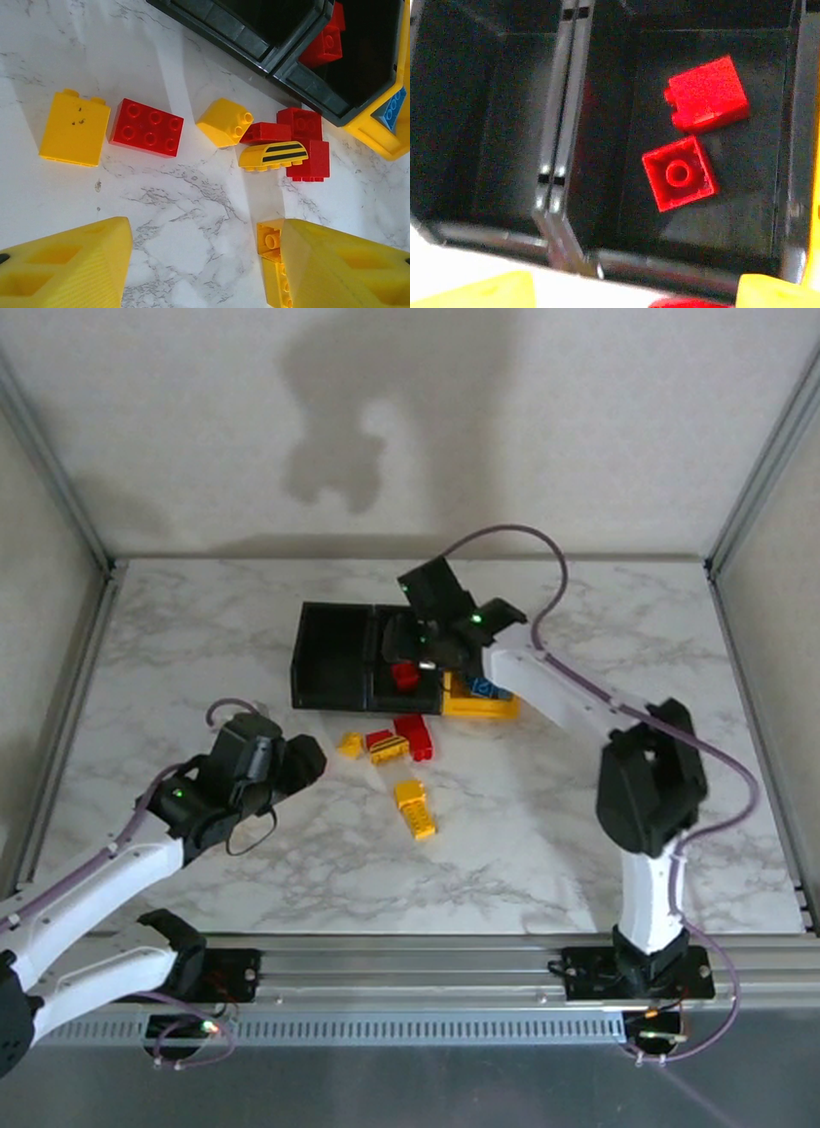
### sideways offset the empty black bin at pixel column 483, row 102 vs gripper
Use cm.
12.1 to the left

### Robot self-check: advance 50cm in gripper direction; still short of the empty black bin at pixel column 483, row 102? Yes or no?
no

